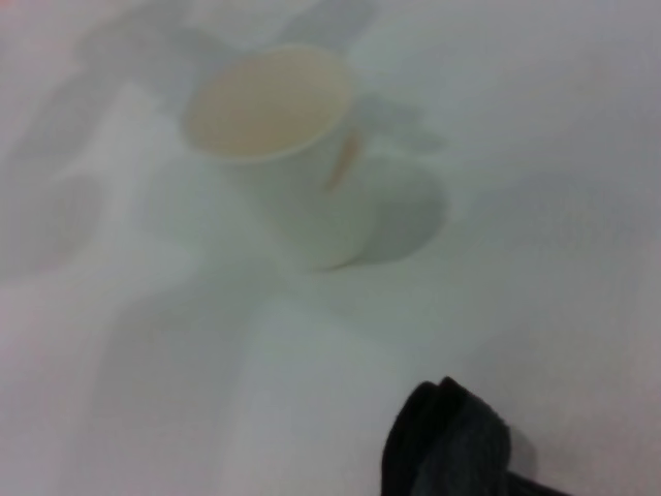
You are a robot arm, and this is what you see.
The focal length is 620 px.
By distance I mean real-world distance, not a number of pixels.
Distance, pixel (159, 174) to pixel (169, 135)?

approximately 33 mm

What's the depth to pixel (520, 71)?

approximately 335 mm

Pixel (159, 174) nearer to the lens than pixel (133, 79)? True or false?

true

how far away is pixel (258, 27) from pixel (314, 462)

approximately 312 mm

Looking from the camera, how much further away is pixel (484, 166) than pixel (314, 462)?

approximately 67 mm

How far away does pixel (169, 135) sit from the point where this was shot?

approximately 385 mm

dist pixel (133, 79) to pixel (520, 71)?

approximately 261 mm

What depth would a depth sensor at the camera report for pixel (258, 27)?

approximately 436 mm

